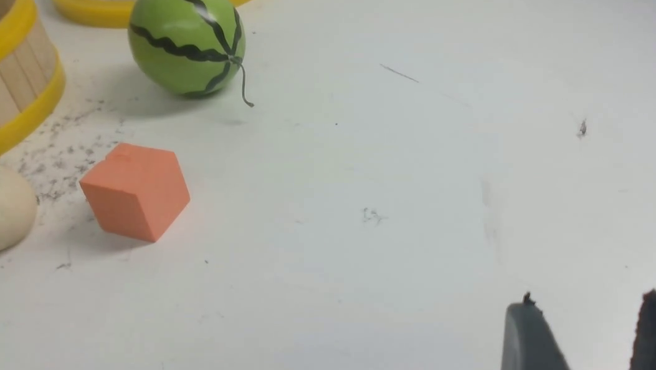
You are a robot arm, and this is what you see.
Give me the range from the camera to pixel column 498, row 45. Use centimetres. Leave out the unit.
=> 43.8
Using depth, how far is pixel column 289, row 209 from pixel column 442, row 324 (centimetres)? Leave out the unit.
=> 11.1
Camera-to-pixel column 399, row 92 range (centimetres)? Leave out the unit.
=> 40.0
Pixel column 442, row 324 — depth (centimetres)? Leave out the unit.
=> 25.1
